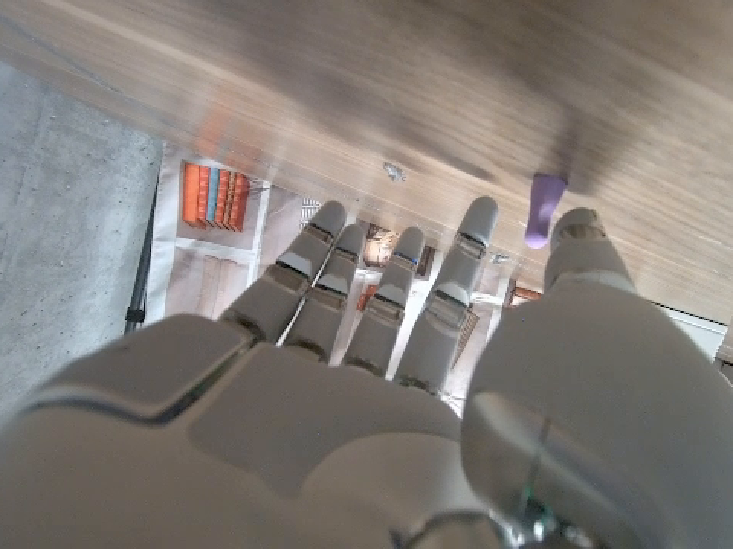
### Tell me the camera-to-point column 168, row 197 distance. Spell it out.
Twenty-nine inches.

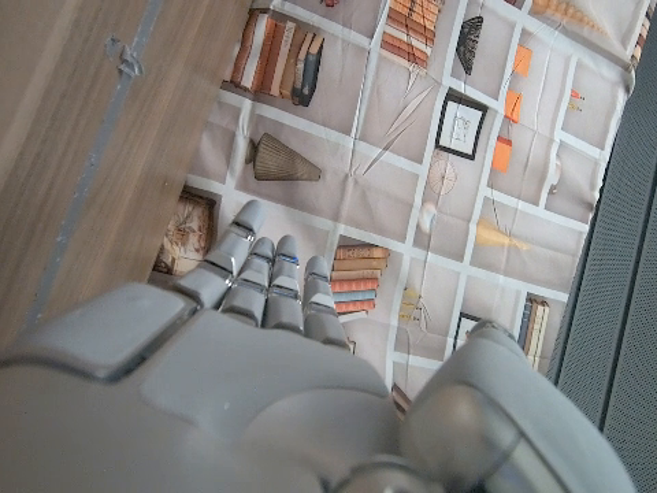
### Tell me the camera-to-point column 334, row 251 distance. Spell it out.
Twenty-three inches.

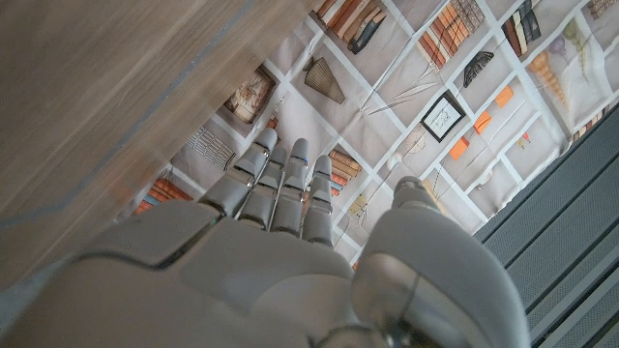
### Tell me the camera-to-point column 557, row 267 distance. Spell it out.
Forty-three inches.

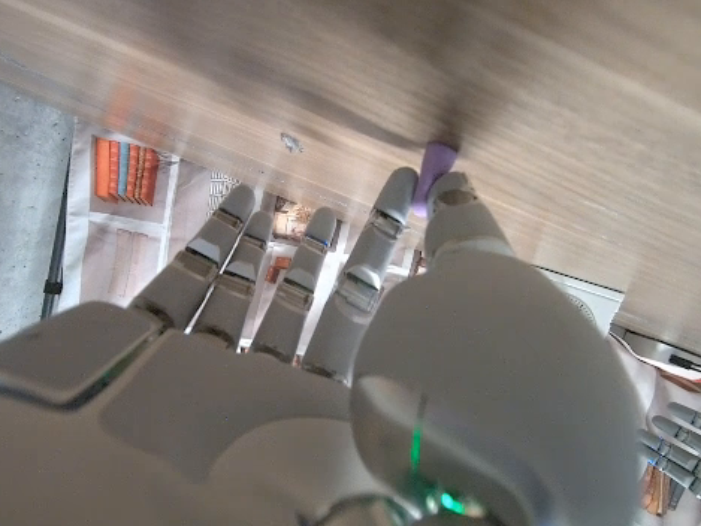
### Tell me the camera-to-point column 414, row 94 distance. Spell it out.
Four inches.

